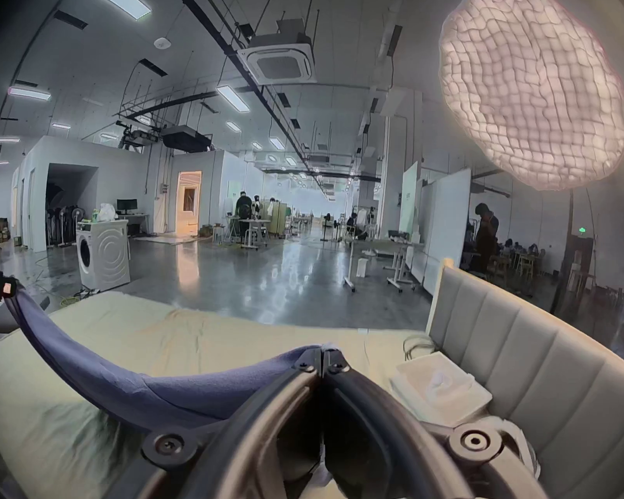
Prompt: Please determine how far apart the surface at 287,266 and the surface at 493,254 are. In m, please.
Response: 3.95m

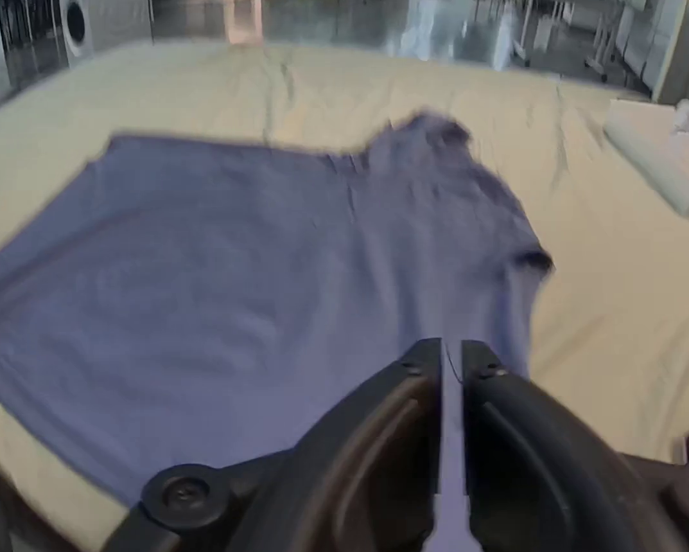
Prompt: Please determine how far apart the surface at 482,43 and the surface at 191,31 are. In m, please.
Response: 3.19m

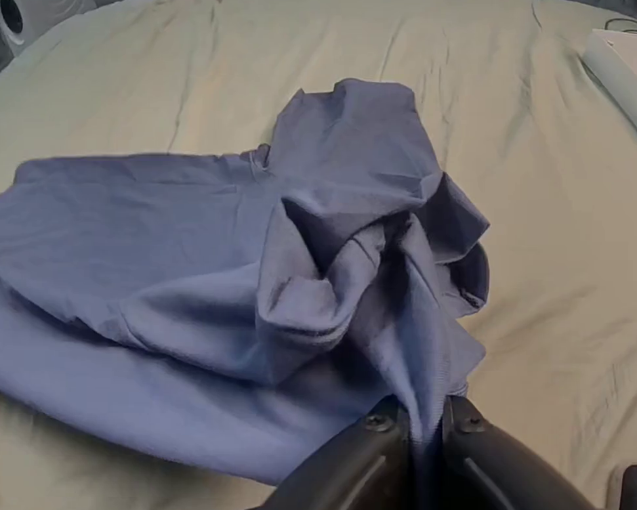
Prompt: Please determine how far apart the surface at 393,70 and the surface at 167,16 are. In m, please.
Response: 0.63m

